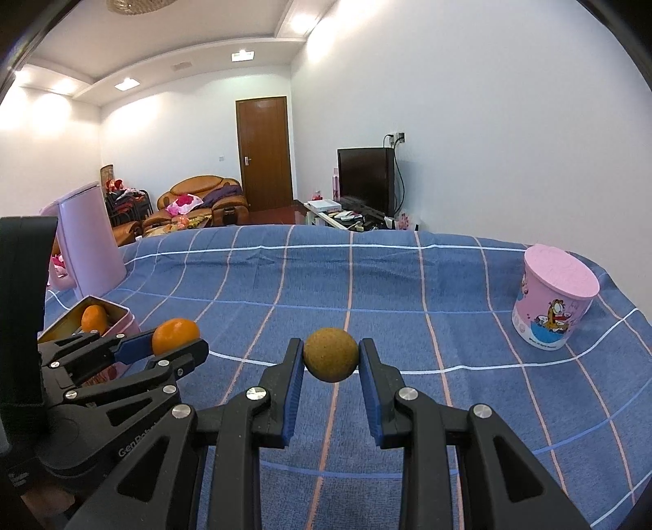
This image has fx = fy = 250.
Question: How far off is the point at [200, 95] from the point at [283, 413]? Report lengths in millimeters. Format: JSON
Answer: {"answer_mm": 4708}

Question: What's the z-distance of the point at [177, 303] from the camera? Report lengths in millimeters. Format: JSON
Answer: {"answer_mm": 303}

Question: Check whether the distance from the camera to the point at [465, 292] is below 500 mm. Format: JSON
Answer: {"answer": true}

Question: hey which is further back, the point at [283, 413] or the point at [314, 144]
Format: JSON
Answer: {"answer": "point at [314, 144]"}

